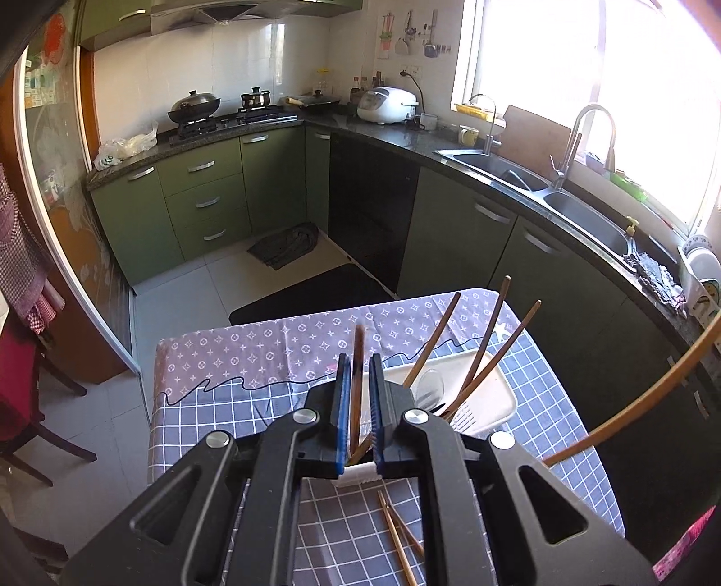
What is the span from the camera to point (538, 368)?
0.370m

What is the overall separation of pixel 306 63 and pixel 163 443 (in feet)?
7.586

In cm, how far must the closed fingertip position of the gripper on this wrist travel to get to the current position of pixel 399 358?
26.2

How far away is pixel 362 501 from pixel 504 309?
40.0 cm

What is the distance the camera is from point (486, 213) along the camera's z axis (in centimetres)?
75.8

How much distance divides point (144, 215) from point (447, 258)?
151.2 cm

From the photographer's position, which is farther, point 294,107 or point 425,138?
point 294,107

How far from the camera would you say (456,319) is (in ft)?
1.445

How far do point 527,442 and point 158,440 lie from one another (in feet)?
1.600

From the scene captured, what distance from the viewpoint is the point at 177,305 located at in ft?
4.388

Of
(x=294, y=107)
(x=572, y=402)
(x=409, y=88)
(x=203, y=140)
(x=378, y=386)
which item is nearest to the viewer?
(x=378, y=386)

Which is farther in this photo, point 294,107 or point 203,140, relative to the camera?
point 294,107

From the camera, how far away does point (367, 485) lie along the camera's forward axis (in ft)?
0.835

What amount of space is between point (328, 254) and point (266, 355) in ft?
4.592

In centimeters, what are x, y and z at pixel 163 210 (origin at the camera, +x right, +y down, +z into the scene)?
(-105.5, -46.1, 118.1)

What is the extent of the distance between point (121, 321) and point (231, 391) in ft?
4.060

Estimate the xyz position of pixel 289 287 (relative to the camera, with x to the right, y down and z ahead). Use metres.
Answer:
(-0.379, -0.044, 1.502)

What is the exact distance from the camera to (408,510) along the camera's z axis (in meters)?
0.232

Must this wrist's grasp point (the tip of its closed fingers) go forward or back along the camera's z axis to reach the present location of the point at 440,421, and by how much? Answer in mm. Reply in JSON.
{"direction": "back", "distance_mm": 54}

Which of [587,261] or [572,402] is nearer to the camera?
[587,261]

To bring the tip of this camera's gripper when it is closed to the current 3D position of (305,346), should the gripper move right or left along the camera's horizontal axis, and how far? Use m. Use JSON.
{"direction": "left", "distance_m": 0.074}

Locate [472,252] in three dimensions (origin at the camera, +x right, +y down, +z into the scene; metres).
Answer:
(0.392, -0.148, 0.888)

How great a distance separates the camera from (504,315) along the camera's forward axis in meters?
0.452

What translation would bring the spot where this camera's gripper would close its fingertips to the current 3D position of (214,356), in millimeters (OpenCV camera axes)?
(-208, 54, 227)

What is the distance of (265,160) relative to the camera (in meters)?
1.396

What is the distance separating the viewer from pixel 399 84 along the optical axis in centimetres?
134.1

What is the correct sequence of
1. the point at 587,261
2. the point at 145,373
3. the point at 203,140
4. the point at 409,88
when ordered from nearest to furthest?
the point at 587,261 → the point at 145,373 → the point at 203,140 → the point at 409,88
